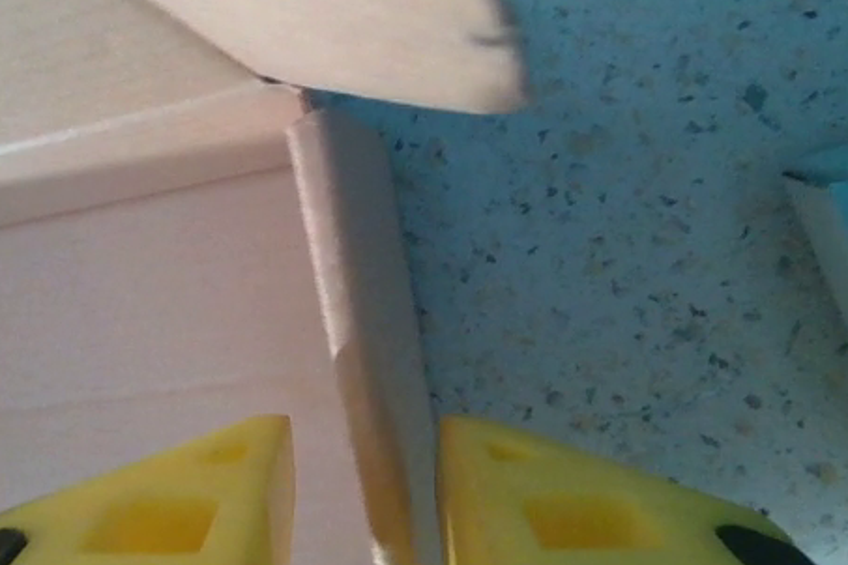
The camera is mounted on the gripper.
How far laterally do the gripper fingers have to travel to be aligned with the box at (x=60, y=244)? Reply in plain English.
Answer:
Estimate: 60 mm left.
How far must the end effector move forward until its tips are level with the box at (x=60, y=244)? Reply in plain English.
Answer:
Around 56 mm forward.
